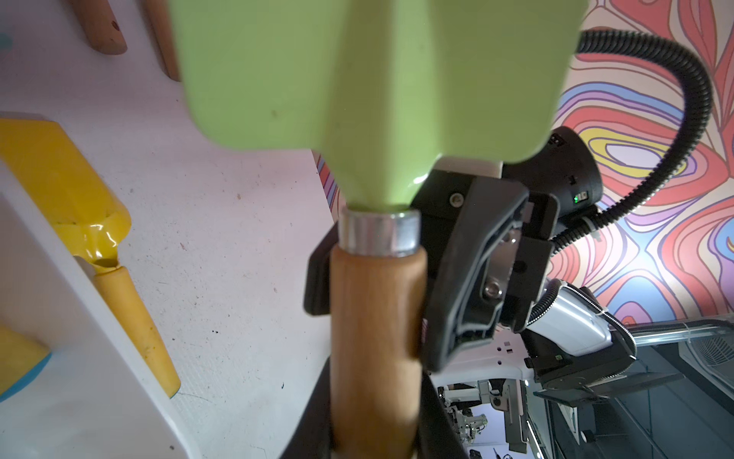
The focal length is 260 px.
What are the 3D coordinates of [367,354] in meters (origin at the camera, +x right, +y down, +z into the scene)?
(0.000, 0.029, 0.062)

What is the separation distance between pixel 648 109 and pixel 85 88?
88.9 centimetres

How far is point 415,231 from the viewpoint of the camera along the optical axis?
0.06 meters

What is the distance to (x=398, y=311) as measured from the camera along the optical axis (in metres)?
0.06

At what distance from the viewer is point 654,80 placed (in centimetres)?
52.2

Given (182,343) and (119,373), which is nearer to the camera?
(119,373)

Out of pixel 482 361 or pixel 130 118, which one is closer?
pixel 130 118

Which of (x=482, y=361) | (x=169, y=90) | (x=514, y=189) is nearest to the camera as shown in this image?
(x=514, y=189)

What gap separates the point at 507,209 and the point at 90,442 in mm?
253

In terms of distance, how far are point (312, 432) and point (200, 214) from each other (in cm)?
28.5

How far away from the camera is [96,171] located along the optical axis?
0.654 ft

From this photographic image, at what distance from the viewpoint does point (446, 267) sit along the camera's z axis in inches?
2.57

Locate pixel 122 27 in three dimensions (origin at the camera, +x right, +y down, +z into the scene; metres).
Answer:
(-0.231, -0.175, 0.241)

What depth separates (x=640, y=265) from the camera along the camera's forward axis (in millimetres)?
625

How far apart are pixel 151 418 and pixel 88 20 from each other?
28.1 centimetres

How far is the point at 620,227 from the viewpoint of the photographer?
60.8 centimetres

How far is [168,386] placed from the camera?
0.19 metres
